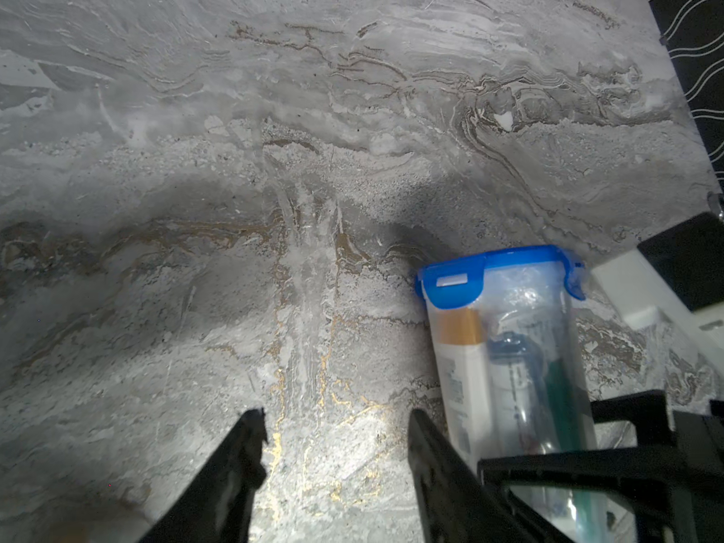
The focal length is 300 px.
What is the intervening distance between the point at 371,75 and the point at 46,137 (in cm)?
21.9

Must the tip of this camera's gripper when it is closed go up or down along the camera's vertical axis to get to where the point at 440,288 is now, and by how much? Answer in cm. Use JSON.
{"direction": "up", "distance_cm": 3.8}

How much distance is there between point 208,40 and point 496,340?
25.2cm

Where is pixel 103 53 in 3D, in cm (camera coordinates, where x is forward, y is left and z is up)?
(16.9, 16.1, 12.7)

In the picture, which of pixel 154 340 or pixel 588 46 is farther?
pixel 588 46

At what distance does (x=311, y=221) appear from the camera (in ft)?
0.680

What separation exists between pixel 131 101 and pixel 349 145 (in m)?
0.143

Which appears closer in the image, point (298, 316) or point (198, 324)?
point (198, 324)

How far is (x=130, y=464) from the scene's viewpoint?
15.7cm

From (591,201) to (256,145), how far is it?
315 mm

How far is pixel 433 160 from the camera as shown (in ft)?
0.822

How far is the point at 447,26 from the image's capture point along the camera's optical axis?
27.4cm

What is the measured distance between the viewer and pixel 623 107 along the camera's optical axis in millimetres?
352

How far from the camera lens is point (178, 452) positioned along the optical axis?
6.53 inches

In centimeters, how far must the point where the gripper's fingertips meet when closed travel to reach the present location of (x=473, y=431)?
9.8

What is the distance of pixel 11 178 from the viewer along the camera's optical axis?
14.7cm

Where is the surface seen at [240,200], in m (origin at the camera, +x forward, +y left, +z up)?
(0.192, 0.080, 0.044)

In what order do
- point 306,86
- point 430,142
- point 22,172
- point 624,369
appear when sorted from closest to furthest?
point 22,172 < point 306,86 < point 430,142 < point 624,369

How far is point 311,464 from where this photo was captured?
192 mm

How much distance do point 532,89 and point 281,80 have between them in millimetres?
245

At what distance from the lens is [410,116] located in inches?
9.74

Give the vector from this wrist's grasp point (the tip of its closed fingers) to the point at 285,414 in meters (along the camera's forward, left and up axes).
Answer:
(0.092, 0.040, -0.037)

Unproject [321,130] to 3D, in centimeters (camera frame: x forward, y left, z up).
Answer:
(21.8, 3.0, 9.7)

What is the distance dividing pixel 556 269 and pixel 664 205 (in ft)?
1.002

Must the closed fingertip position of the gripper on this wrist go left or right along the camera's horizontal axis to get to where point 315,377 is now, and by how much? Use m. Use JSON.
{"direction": "left", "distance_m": 0.023}

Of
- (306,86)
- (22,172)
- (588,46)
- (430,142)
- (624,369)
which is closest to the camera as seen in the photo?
(22,172)

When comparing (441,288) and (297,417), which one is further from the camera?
(297,417)
